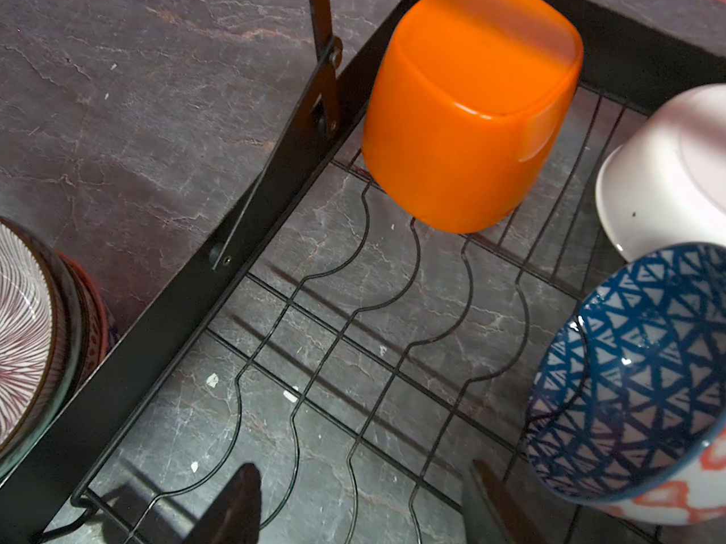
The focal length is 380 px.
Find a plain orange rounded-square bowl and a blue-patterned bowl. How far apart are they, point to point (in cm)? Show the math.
Plain orange rounded-square bowl: at (483, 61), depth: about 17.9 cm
Blue-patterned bowl: at (634, 409), depth: about 19.8 cm
Gap across the image: about 18.0 cm
Depth gap = 19.8 - 17.9 = 1.9 cm
Total distance = sqrt(gap across the image^2 + depth gap^2) = sqrt(18.0^2 + 1.9^2) = 18.1 cm
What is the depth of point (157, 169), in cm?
27.9
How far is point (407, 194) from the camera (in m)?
0.215
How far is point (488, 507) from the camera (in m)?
0.079
